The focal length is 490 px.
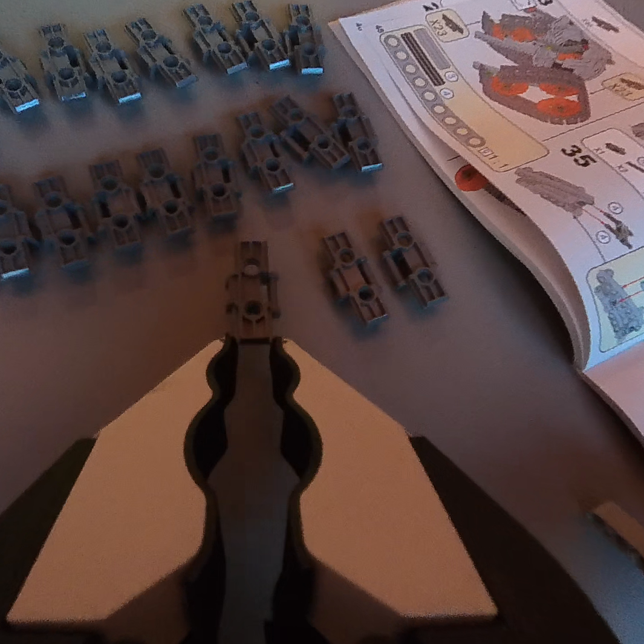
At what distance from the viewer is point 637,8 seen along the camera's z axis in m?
0.29

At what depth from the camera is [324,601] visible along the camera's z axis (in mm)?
66

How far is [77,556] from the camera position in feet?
0.21

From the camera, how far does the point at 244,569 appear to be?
5.44 inches

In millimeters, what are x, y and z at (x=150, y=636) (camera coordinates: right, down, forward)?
(-24, 44, 60)

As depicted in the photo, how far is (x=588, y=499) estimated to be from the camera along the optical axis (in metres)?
0.17

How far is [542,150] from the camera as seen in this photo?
0.697 ft

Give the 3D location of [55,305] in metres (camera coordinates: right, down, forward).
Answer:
(-0.094, -0.005, 0.160)

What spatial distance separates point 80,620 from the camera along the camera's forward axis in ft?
0.18

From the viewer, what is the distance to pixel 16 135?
0.18 metres

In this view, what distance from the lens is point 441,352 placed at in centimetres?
18.4

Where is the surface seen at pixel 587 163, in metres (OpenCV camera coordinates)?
(0.097, -0.056, 0.208)
